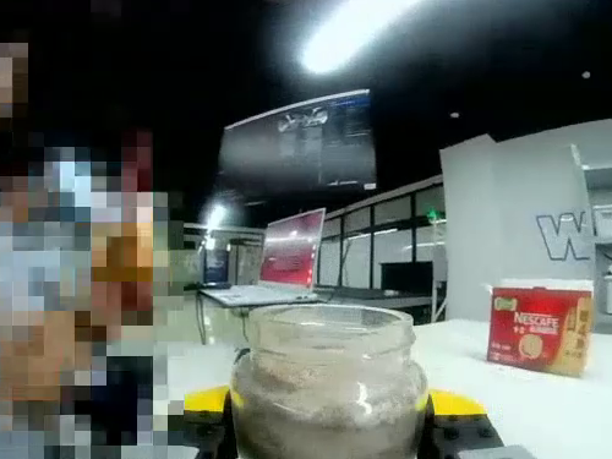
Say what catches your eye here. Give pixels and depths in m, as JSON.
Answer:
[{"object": "jar", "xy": [329, 382], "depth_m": 0.064}]

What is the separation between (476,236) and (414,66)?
175.9 cm

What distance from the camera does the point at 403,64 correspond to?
5.654 ft

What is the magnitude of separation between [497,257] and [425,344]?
6.868 ft

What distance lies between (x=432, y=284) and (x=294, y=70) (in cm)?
249.3

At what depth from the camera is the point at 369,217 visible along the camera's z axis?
180.38 inches

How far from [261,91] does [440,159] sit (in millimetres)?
2284

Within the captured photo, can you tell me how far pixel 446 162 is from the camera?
2.67 m

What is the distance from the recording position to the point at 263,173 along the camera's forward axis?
0.85 metres

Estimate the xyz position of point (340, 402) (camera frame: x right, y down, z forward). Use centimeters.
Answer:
(0.9, 4.7, 5.9)

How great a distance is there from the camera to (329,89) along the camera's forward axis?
2174 millimetres

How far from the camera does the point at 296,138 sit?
2.663 feet

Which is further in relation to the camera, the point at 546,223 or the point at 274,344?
the point at 546,223

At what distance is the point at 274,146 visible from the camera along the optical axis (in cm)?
85.0

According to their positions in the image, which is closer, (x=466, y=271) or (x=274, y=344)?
(x=274, y=344)

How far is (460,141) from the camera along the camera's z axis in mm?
2488

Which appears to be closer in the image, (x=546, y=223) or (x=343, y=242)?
(x=546, y=223)

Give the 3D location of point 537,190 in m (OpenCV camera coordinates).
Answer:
(2.249, -0.511, 1.779)
